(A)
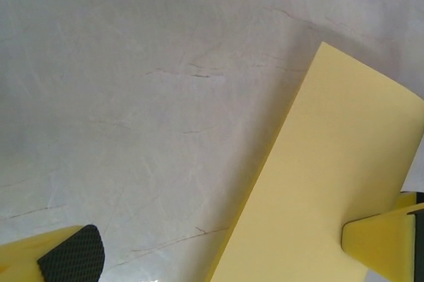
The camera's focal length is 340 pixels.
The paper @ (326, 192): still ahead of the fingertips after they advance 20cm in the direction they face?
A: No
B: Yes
A
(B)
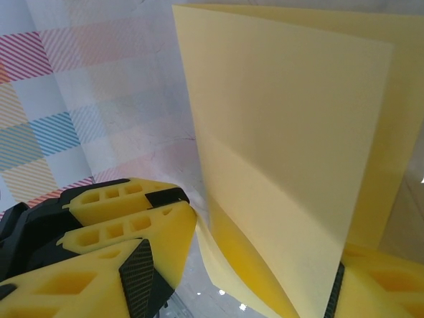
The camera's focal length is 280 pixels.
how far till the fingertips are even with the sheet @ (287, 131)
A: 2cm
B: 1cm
A
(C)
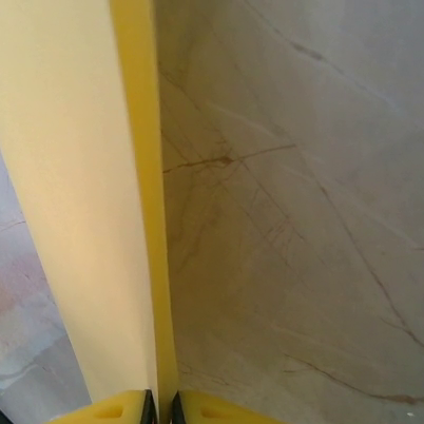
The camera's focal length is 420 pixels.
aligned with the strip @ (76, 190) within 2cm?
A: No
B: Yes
A
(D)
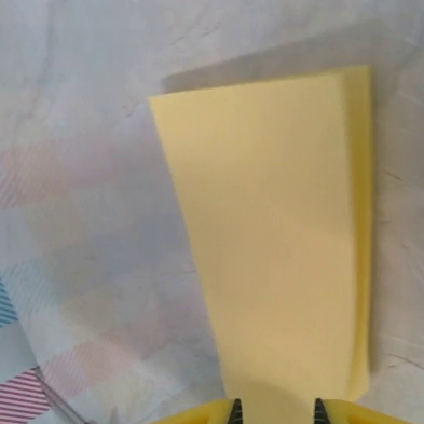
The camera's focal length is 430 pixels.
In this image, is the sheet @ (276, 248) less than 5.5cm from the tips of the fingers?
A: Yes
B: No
B
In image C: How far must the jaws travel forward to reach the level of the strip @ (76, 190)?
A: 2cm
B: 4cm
B
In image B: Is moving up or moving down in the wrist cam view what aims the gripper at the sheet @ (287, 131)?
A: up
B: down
A
